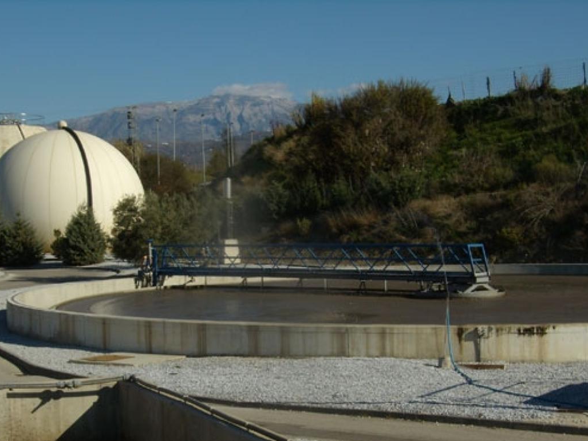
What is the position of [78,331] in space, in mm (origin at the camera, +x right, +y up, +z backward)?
(-4557, -2358, -17964)

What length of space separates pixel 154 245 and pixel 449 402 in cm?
2269

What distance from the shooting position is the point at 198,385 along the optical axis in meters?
13.3

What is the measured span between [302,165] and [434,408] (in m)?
43.2

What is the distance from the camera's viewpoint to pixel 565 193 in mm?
39437

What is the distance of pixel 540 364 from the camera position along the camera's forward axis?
1478 centimetres

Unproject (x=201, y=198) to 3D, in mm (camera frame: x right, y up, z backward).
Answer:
(-4756, 1130, -43671)

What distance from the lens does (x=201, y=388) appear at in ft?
43.2

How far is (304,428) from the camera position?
10.7 meters

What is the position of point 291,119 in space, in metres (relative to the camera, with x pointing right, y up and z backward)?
(-0.19, 8.21, -69.39)

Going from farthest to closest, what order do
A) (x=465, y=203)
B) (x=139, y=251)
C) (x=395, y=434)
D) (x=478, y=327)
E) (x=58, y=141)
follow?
(x=58, y=141) → (x=465, y=203) → (x=139, y=251) → (x=478, y=327) → (x=395, y=434)

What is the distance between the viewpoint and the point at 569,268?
3054 cm

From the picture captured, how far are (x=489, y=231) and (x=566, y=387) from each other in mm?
27058

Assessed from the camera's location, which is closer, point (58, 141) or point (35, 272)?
point (35, 272)

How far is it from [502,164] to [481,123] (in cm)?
1022

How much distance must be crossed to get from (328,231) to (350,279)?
743 inches

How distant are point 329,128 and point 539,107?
535 inches

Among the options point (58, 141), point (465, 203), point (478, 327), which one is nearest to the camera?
point (478, 327)

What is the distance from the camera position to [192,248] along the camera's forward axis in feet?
116

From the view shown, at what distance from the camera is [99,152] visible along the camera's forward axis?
52.2 meters

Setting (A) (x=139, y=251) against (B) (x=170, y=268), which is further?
(A) (x=139, y=251)

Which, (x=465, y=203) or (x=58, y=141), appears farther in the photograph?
(x=58, y=141)

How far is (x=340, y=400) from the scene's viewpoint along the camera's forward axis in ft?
39.8
